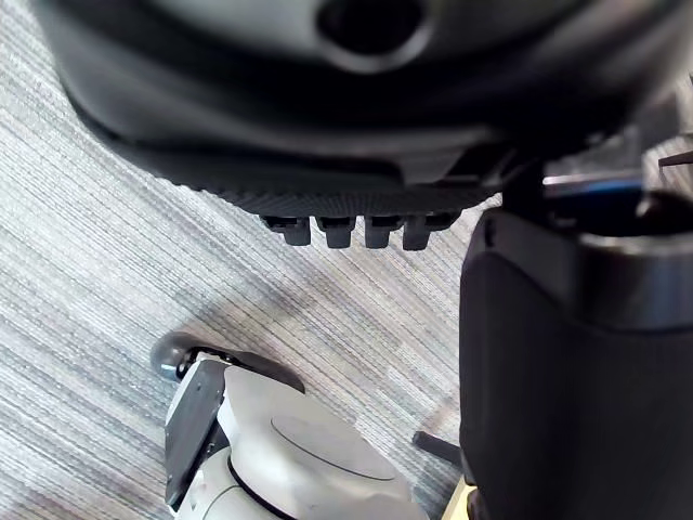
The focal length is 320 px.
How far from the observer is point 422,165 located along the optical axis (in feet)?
0.17

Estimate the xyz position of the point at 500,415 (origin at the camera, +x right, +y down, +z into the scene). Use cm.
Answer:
(2.9, 2.8, 6.6)

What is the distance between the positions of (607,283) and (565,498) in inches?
1.62

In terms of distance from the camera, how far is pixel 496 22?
36 mm

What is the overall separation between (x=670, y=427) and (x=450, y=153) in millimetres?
54

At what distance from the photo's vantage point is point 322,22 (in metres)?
0.04

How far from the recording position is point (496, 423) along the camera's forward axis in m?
0.07

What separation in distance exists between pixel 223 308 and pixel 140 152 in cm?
39.5

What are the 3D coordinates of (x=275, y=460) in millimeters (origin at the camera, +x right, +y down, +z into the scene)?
(-33, 72, 126)

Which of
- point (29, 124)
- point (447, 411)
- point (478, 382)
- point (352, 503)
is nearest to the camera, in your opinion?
point (478, 382)

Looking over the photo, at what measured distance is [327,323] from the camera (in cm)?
46.0

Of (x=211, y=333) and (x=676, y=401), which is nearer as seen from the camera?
(x=676, y=401)

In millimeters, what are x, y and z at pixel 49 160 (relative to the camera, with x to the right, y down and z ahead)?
(-362, -134, 371)

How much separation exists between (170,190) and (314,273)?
210 mm

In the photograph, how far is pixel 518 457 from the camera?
6.4 centimetres

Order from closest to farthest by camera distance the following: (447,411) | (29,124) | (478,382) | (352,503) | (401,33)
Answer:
(401,33) < (478,382) < (352,503) < (29,124) < (447,411)

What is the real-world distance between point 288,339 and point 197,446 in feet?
0.85

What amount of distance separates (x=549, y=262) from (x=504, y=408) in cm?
3.2

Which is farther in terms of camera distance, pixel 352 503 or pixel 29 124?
pixel 29 124

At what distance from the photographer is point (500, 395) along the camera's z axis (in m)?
0.07

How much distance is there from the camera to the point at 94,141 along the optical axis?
1.266 ft

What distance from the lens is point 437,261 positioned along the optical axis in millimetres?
534
